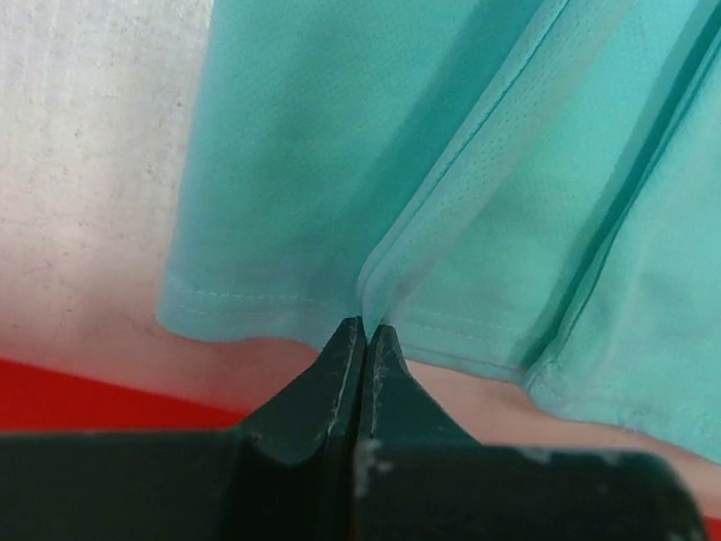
What's the depth of the surface at (677, 357) in this frame? Tell me briefly.
Answer: Somewhere near 0.181 m.
depth check: the surface at (133, 370) vs the surface at (315, 145), which is farther
Tell me briefly.
Answer: The surface at (133, 370) is more distant.
The surface at (644, 127) and the surface at (706, 338): which one is nearer to the camera? Tell me briefly.
Answer: The surface at (644, 127) is nearer the lens.
At what distance from the camera does the surface at (292, 17) appear? Tell me briefly.
Answer: I'd say 0.128 m.
